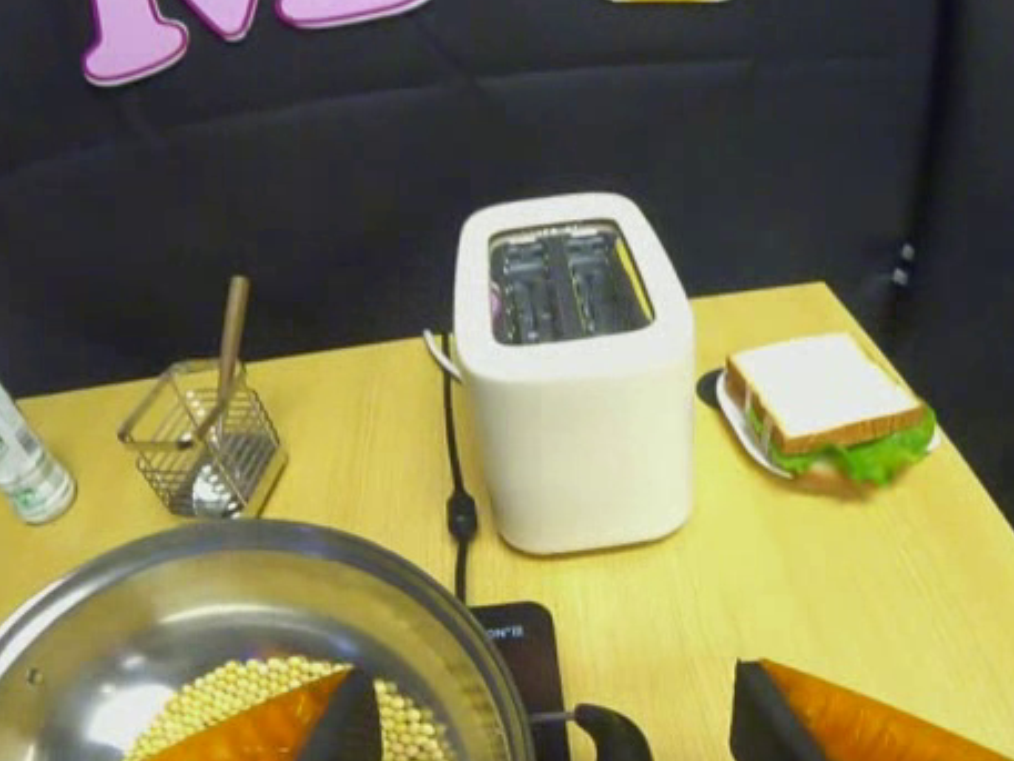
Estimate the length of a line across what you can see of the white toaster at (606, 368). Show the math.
Physical span ≈ 12.3 cm
Opposite edges: (465, 386), (696, 357)
Span in the image = √((696 − 465)² + (386 − 357)²) = 233 px
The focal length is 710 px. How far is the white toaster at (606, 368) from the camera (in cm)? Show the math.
Depth = focal length × physical span / span in the image = 710 × 12.3 / 233 = 37.5 cm
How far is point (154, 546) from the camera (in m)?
0.306
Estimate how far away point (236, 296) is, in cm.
52.3
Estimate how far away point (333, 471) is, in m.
0.562
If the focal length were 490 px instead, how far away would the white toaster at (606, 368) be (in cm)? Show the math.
Depth = focal length × physical span / span in the image = 490 × 12.3 / 233 = 25.9 cm
